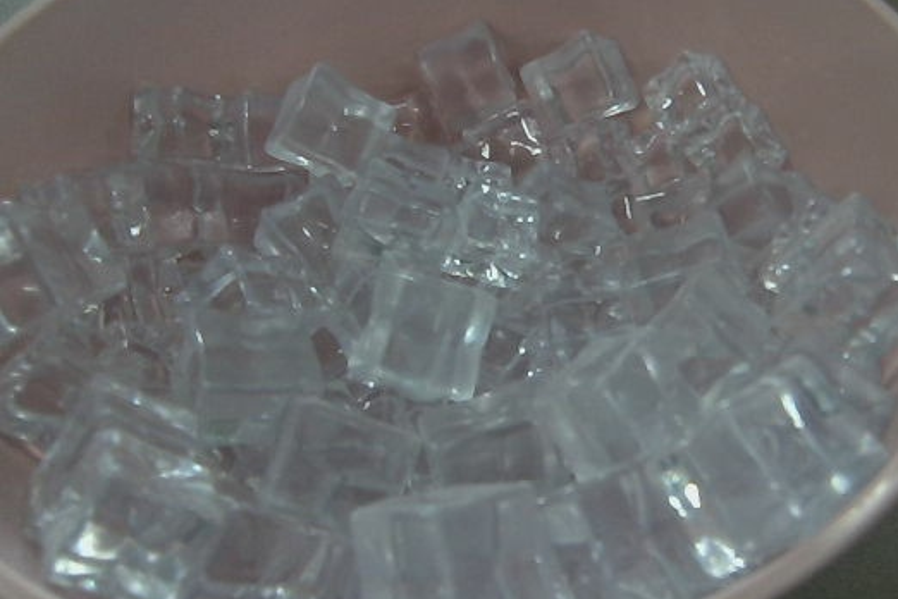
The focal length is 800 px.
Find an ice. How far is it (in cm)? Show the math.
Pixel: (460, 577)
Endpoints: (359, 588), (555, 563)
Size in the image = √((555 − 359)² + (588 − 563)²) = 198 px
True size ≈ 3.0 cm
Distance = focal length × true size / size in the image = 800 × 3.0 / 198 = 12.1 cm
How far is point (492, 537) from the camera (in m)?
0.12
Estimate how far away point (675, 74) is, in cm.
21.9
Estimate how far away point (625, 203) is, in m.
0.21
